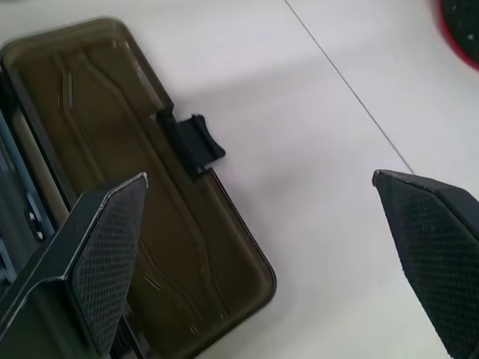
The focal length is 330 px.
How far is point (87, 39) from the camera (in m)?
0.223
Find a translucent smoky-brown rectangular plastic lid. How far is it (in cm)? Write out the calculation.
Position in the image: (90, 93)
Endpoints: (38, 35), (219, 337)
Size in the image = √((219 − 38)² + (337 − 35)²) = 352 px
Actual size ≈ 21.6 cm
Distance from the camera = focal length × actual size / size in the image = 330 × 21.6 / 352 = 20.3 cm
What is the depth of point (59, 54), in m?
0.213
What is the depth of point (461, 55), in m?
0.330
